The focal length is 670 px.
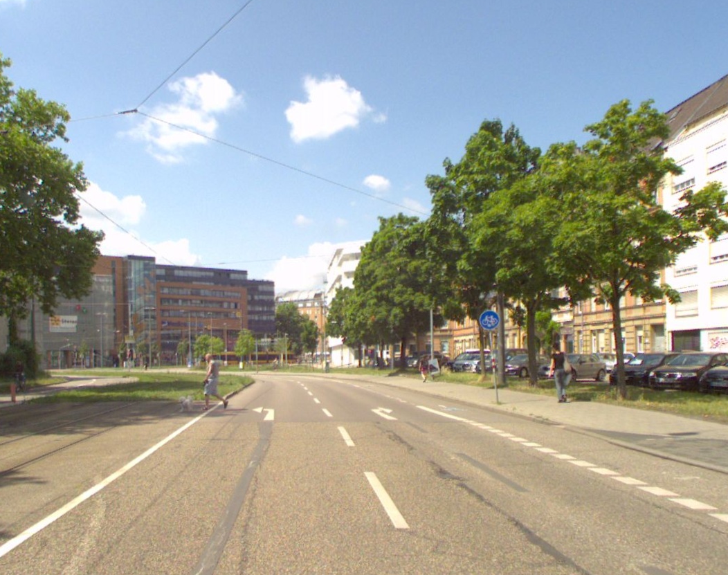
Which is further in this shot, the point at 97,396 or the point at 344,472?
the point at 97,396

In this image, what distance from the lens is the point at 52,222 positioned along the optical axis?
3427 centimetres

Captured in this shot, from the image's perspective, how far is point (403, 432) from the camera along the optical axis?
13871 mm

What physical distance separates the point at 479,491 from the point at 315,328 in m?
71.5

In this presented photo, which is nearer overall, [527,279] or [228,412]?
[228,412]

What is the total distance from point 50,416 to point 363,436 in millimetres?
9425

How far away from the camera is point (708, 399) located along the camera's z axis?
64.8ft

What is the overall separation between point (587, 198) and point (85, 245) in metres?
25.3

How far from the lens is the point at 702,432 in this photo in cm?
1401

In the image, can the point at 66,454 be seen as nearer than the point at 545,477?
No

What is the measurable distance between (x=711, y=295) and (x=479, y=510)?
140 ft

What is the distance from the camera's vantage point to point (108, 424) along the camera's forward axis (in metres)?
15.2

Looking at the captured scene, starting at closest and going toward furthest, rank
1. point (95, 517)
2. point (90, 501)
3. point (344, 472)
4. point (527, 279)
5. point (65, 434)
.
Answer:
point (95, 517)
point (90, 501)
point (344, 472)
point (65, 434)
point (527, 279)

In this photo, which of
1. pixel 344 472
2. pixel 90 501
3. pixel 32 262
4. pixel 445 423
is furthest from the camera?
pixel 32 262

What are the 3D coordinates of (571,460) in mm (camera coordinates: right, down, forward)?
(3074, 2636, 10613)

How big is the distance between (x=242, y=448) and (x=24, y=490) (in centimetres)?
423

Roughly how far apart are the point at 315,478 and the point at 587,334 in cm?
5552

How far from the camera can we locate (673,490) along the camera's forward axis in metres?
8.31

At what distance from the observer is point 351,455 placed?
10.5 m

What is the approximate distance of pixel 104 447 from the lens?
1113cm

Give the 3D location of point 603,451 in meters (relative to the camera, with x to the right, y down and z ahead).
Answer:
(3.92, 2.76, 11.81)

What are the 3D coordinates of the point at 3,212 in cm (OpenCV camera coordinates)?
(-1768, -362, 3096)

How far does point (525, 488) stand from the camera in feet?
26.5
